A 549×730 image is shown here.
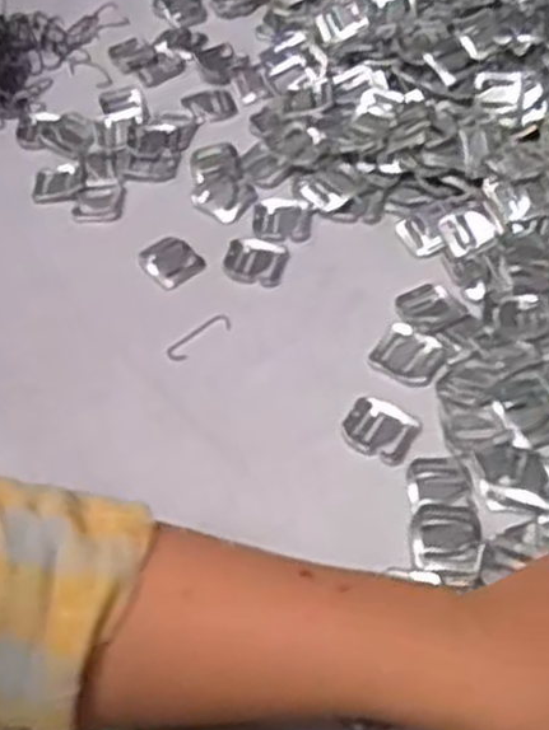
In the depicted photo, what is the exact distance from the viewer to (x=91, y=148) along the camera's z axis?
0.67 meters

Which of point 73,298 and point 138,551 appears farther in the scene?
point 73,298

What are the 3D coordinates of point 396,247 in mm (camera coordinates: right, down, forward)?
(72, -70, 608)

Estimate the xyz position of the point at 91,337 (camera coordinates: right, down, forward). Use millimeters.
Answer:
(-104, -16, 575)

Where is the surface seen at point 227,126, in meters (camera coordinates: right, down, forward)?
(-0.032, -0.161, 0.680)

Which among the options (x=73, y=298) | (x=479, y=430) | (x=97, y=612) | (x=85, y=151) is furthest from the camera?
(x=85, y=151)

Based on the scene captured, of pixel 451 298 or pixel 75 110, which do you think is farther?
pixel 75 110

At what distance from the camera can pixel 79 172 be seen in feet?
2.15

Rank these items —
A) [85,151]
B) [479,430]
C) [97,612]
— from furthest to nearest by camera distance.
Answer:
[85,151] → [479,430] → [97,612]

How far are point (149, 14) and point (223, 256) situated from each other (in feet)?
0.86

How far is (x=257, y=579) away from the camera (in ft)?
1.18

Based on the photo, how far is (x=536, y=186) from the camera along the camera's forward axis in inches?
23.61

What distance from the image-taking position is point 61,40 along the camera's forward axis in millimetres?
747

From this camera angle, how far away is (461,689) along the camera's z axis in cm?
35.0

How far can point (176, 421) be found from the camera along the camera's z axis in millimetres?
542

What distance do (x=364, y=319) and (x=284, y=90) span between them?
0.20 metres

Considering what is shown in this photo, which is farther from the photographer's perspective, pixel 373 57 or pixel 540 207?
pixel 373 57

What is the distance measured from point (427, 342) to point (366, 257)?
73 mm

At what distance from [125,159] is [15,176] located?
7.2cm

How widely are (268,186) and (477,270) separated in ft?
0.47

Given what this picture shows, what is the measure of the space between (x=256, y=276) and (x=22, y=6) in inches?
12.94

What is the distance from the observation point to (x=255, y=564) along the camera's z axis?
365mm

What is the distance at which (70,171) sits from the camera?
0.66 meters
